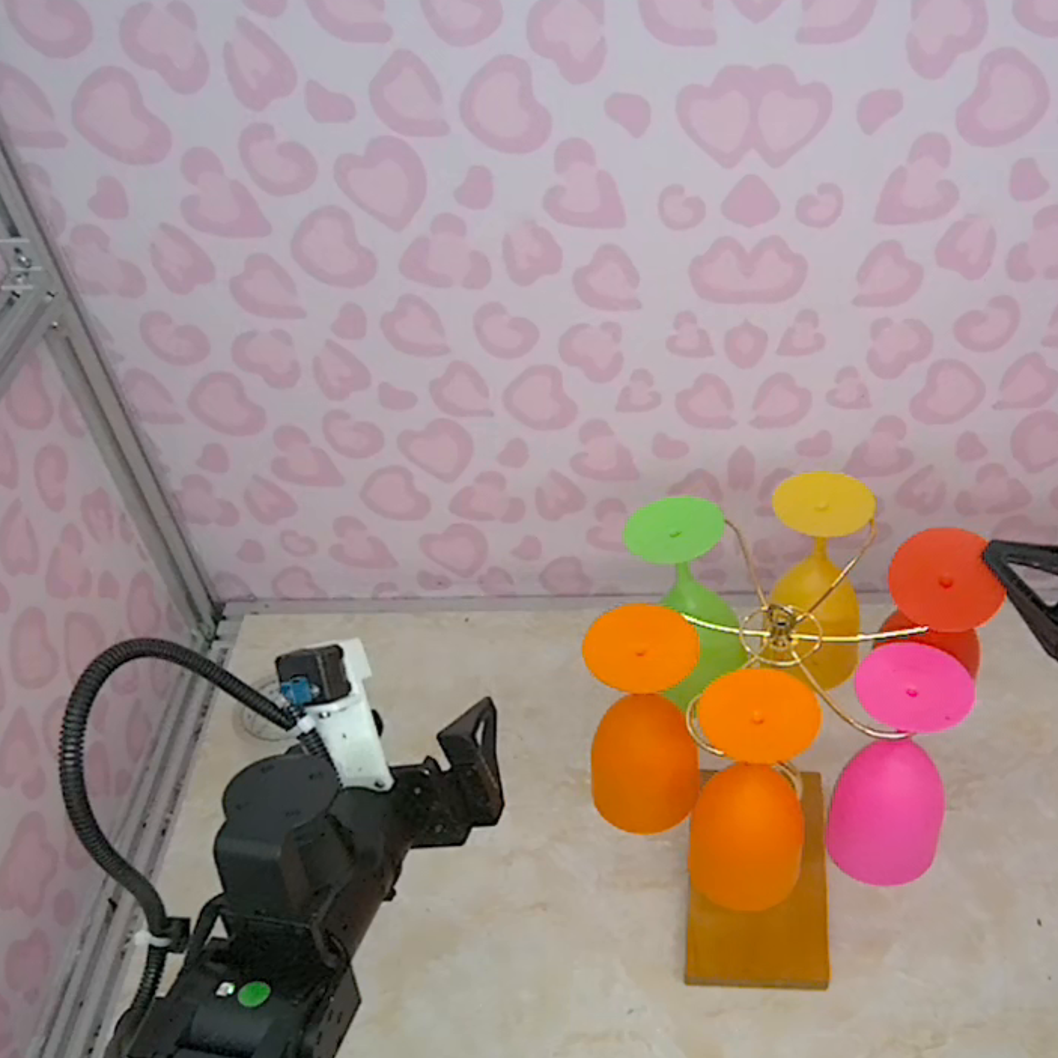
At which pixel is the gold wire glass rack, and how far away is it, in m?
(724, 948), 0.947 m
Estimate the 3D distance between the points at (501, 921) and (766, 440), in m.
0.53
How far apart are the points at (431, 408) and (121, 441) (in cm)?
29.3
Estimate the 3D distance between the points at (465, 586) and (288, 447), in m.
0.24
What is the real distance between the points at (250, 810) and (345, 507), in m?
0.67
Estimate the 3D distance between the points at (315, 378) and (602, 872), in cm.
53.1
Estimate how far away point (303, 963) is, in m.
0.59
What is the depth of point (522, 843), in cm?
104.0
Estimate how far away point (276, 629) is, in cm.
121.9
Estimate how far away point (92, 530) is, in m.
1.06
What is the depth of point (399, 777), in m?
0.66
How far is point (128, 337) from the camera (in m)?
1.01
